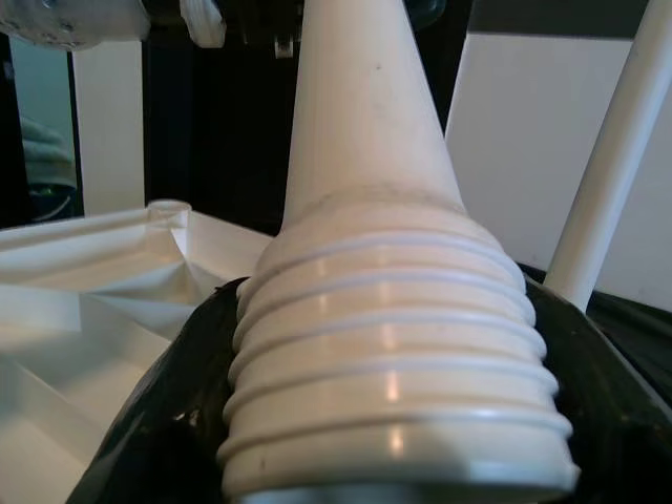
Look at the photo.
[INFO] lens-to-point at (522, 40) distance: 525 mm
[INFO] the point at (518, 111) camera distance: 535 mm
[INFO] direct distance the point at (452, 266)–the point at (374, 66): 39 mm
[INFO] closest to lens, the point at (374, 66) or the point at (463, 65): the point at (374, 66)
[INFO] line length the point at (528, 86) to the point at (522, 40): 58 mm
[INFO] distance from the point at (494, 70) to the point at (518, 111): 65 mm
